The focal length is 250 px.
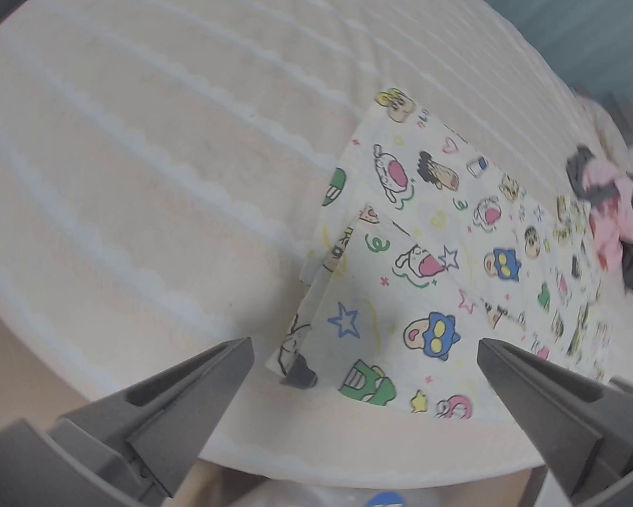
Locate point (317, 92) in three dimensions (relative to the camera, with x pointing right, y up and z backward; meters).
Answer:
(-0.004, 0.160, -0.218)

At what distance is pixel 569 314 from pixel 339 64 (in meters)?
0.51

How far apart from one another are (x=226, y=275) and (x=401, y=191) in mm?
168

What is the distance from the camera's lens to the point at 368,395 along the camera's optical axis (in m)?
0.15

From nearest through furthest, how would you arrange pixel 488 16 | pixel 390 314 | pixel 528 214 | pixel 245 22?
pixel 390 314
pixel 245 22
pixel 528 214
pixel 488 16

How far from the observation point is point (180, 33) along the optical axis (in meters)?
0.19

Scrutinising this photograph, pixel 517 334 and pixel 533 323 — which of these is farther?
pixel 533 323

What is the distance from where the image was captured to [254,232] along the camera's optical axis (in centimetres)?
17.9

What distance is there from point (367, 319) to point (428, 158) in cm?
18.5

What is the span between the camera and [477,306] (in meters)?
0.20

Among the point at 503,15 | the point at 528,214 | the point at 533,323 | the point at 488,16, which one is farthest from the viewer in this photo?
the point at 503,15

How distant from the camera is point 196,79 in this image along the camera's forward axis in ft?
0.61

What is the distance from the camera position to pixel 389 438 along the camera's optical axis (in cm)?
17.2

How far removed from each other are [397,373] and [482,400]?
11.9 centimetres

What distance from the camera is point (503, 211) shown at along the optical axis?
25.8cm

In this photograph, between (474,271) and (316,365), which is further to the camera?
(474,271)

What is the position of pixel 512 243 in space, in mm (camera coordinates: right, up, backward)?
(246, 7, -252)

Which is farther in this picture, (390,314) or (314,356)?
(390,314)

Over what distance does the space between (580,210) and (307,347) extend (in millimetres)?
577

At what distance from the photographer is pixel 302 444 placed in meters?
0.16

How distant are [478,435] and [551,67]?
176.8 centimetres

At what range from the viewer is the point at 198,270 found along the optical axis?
6.43 inches

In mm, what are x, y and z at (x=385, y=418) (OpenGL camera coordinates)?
(49, -133, -174)
